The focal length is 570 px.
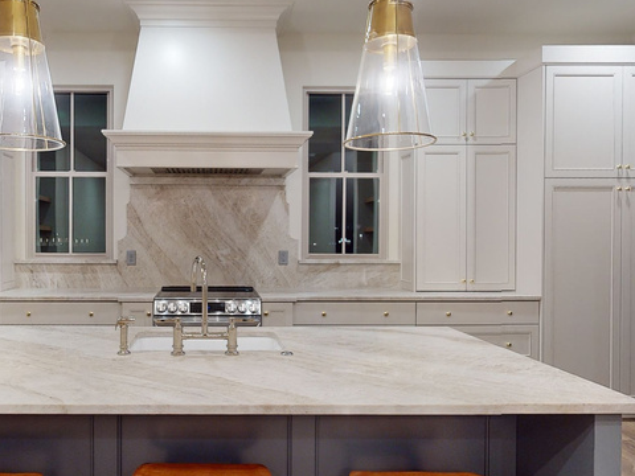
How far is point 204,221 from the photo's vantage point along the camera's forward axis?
159 inches

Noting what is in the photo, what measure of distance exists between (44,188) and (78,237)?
1.48 ft

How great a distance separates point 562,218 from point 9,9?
346 centimetres

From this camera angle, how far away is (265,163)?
3.44 m

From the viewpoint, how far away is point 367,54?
5.56ft

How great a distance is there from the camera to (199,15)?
355 centimetres

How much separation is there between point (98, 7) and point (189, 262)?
6.01 feet

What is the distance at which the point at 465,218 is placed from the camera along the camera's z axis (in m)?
4.17

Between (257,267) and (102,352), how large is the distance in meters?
2.36

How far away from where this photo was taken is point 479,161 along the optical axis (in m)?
4.19

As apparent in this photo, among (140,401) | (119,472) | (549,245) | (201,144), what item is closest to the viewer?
(140,401)

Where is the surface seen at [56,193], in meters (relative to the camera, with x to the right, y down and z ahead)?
(-1.97, -0.33, 4.02)

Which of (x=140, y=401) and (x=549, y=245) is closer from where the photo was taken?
(x=140, y=401)

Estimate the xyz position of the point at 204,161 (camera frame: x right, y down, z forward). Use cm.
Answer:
(-69, -45, 334)

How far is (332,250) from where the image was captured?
14.5ft

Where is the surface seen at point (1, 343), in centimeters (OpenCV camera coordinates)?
(-110, 37, 183)

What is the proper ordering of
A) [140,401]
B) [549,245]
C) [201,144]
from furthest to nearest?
[549,245] → [201,144] → [140,401]

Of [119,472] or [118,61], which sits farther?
[118,61]

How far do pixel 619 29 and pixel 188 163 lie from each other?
10.9ft

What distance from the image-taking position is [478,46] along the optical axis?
4.50 meters

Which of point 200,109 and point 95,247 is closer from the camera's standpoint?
point 200,109

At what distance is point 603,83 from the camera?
399 cm

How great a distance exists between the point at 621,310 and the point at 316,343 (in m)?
2.68
